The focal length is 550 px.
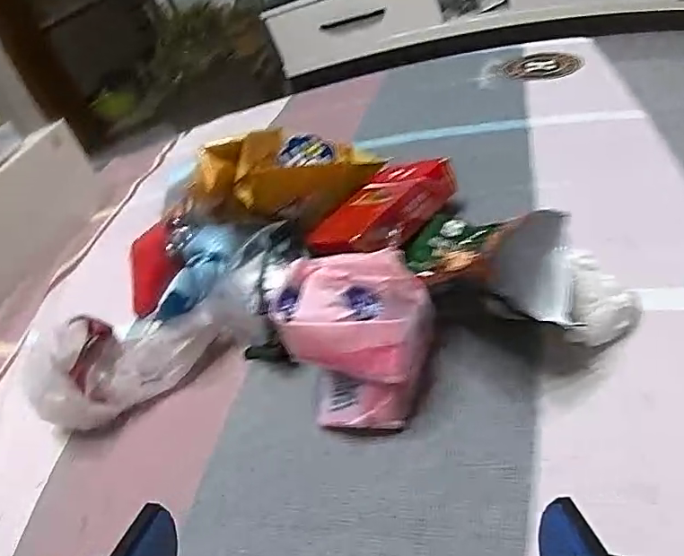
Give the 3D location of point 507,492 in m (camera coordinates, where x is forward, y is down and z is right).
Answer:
(0.194, 0.081, 0.064)

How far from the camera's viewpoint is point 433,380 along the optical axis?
25.0 cm

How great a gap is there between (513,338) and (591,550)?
0.561 ft

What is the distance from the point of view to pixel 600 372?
22.0 centimetres

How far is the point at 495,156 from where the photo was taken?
1.272ft

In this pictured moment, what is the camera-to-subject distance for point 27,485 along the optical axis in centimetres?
29.4

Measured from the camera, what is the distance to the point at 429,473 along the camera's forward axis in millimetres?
213

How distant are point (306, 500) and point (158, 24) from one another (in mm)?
2510

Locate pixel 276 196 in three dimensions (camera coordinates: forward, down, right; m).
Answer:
(0.344, -0.051, -0.041)

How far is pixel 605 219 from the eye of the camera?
297 mm

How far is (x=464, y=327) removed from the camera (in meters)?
0.27

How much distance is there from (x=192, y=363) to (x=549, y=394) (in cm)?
19.6

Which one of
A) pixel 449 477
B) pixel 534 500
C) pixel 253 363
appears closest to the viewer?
pixel 534 500

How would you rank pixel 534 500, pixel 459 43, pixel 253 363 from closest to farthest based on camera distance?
pixel 534 500 < pixel 253 363 < pixel 459 43

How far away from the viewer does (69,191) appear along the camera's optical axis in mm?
582

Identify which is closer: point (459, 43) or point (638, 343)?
point (638, 343)

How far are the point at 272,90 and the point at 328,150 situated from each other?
5.491 feet

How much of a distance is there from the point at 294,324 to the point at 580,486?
13.0 centimetres

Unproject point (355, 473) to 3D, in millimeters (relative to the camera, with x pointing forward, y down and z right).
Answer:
(225, 83, 6)

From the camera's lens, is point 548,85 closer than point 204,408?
No

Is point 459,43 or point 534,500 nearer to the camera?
point 534,500

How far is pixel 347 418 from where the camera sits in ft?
0.78

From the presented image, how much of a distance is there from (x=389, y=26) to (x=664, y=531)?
1.93 metres
